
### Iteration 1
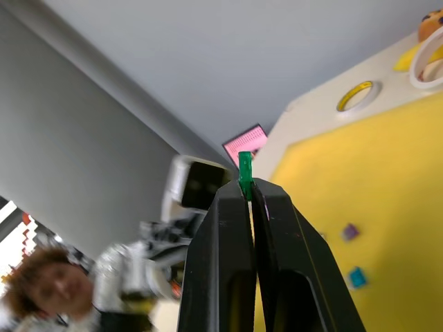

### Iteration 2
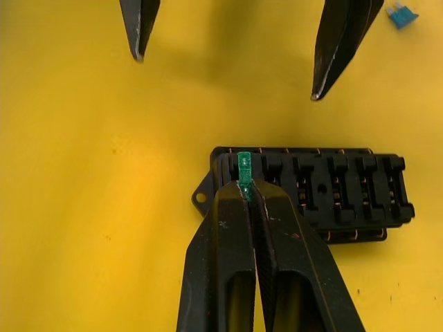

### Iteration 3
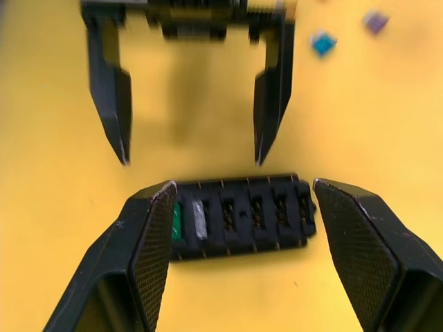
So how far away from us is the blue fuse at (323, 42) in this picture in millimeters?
215
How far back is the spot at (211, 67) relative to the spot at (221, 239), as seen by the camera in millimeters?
44
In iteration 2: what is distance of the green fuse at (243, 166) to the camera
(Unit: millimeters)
100
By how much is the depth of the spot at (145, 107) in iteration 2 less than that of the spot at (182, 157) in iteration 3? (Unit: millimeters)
46
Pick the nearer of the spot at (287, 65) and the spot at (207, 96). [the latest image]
spot at (287, 65)
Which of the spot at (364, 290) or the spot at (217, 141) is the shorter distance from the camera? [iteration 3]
spot at (364, 290)
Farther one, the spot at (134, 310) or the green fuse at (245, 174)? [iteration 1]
spot at (134, 310)
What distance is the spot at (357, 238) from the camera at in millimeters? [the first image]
292
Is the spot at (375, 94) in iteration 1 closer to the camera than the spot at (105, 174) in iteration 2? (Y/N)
N
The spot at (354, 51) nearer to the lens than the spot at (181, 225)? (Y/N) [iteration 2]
Y
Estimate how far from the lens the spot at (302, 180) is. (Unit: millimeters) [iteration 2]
126
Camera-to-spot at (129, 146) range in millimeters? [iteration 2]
133
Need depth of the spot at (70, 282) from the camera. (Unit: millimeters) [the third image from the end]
858
